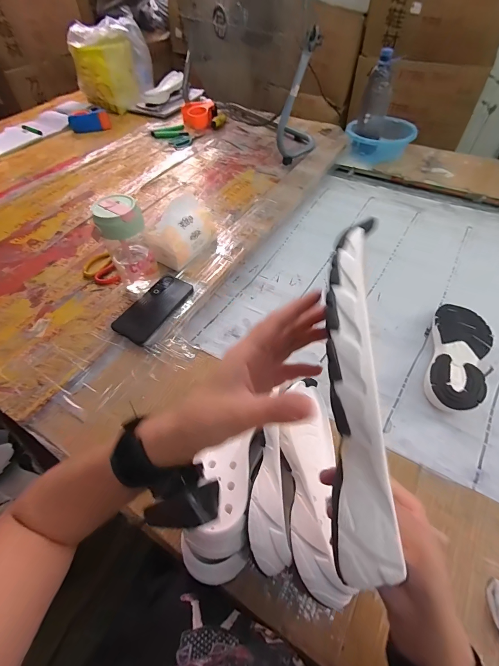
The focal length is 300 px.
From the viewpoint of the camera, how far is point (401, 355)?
59.2 centimetres

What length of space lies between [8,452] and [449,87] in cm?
232.0

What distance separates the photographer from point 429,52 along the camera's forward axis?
1454 millimetres

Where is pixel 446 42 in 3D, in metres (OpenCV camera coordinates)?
(0.906, -1.339, 1.404)

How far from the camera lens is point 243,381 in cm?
20.9

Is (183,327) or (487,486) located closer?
(487,486)

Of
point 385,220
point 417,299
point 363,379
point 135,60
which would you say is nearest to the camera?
point 363,379

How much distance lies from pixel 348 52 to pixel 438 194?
131.9 centimetres

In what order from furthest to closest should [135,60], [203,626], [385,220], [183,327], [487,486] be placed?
[135,60], [385,220], [183,327], [487,486], [203,626]

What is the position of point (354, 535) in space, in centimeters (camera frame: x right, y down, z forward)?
(6.7, 12.8, 19.2)

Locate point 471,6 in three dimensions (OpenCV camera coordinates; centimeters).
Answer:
(94.1, -138.8, 129.3)

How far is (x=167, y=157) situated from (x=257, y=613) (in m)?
1.193

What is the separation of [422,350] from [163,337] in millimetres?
500

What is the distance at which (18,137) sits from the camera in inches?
45.16

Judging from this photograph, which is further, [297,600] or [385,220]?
[385,220]

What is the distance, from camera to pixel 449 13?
52.62 inches

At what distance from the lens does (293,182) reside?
0.898 metres

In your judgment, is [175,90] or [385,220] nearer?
[385,220]

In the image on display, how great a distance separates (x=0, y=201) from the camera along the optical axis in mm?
893

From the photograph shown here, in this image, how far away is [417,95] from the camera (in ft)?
5.197

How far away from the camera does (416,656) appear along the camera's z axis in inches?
9.33

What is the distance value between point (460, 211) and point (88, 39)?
1501 mm

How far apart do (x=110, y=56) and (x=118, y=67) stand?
52 millimetres
